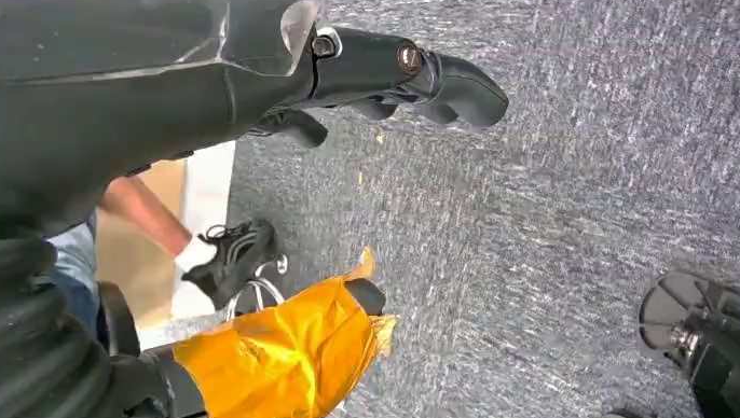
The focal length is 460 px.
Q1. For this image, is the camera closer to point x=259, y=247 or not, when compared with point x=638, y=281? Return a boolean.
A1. False

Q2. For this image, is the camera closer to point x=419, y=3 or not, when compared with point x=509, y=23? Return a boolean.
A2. False

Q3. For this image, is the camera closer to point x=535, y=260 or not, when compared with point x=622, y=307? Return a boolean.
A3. False

